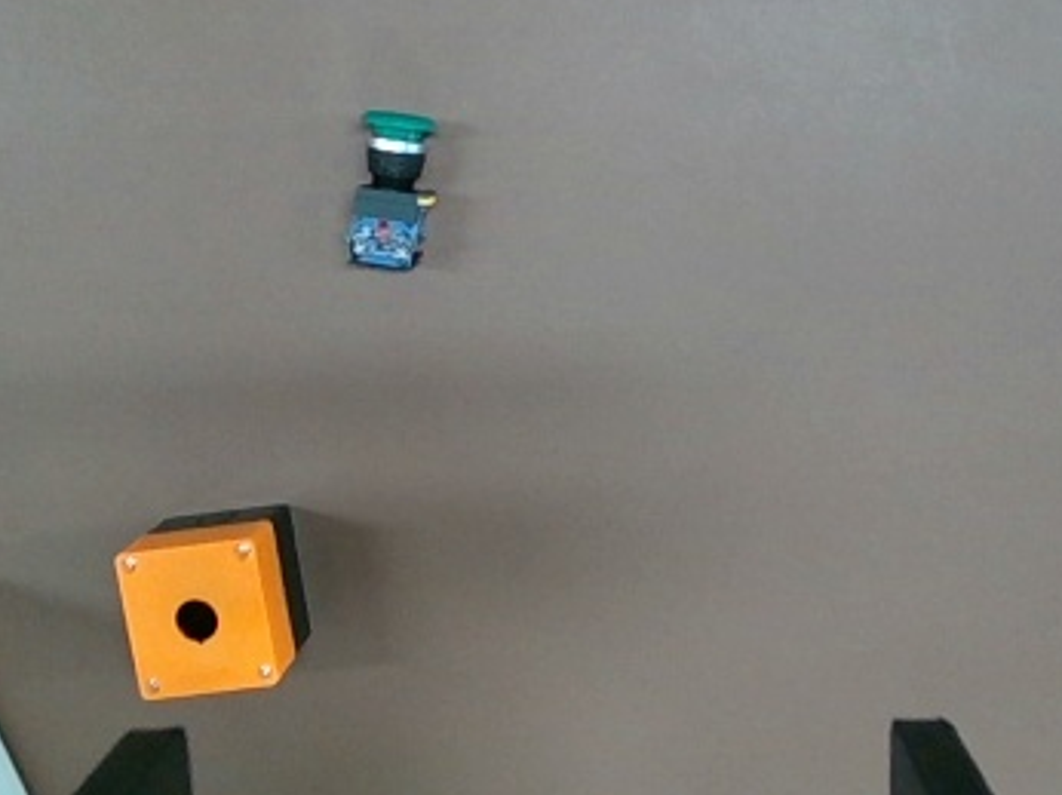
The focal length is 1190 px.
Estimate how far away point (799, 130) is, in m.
0.62
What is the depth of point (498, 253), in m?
0.63
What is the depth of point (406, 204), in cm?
60.4
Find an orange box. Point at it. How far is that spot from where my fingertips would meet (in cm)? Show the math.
Where the fingertips would meet: pixel (543, 744), depth ≈ 16.4 cm
Orange box: pixel (216, 600), depth ≈ 59.0 cm
Forward = object depth - fingertip depth = 59.0 - 16.4 = 42.6 cm
Right of the fingertips ≈ -19.1 cm
Down from the fingertips ≈ 8.4 cm
Distance = √(forward² + right² + down²) = √(42.6² + (-19.1)² + 8.4²) = 47.4 cm
